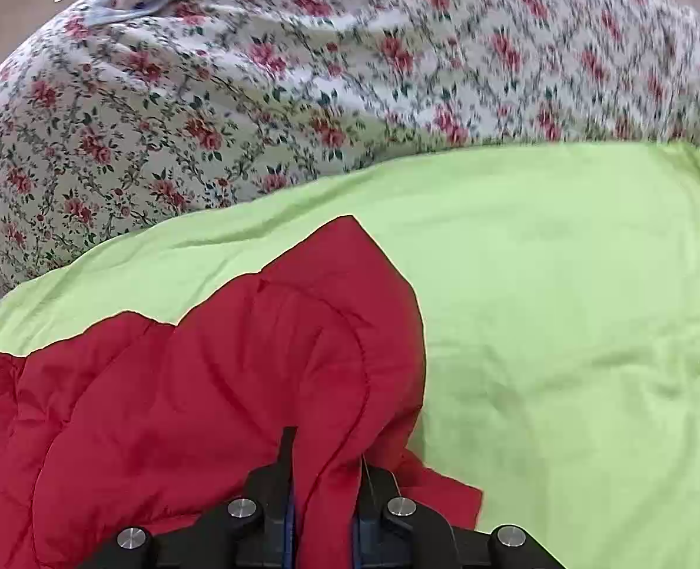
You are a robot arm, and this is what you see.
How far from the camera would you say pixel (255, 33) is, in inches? Approximately 13 in
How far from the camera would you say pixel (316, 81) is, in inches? Approximately 14 in
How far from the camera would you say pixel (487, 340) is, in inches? Approximately 9 in
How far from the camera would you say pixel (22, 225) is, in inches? Approximately 15 in
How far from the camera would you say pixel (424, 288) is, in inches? Approximately 11 in
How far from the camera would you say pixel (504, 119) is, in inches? Approximately 16 in
